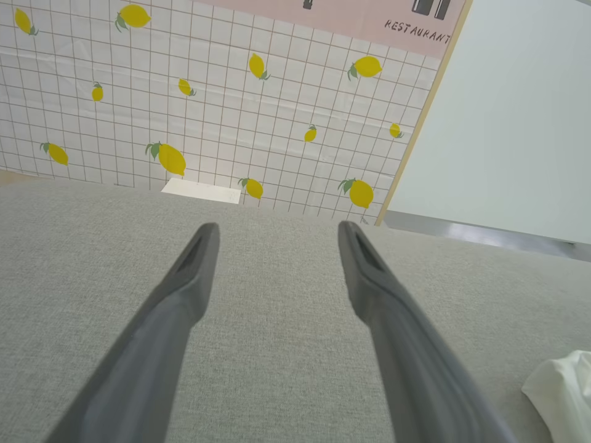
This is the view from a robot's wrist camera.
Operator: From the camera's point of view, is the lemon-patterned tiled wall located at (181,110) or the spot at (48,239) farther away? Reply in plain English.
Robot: The lemon-patterned tiled wall located at (181,110) is further away.
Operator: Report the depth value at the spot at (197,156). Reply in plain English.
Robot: Roughly 0.847 metres from the viewpoint.
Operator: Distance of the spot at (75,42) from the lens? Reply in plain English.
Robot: It's 0.668 metres away.
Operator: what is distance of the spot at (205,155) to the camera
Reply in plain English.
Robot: 0.847 metres.
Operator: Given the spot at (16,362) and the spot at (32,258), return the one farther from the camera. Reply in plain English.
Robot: The spot at (32,258) is farther.
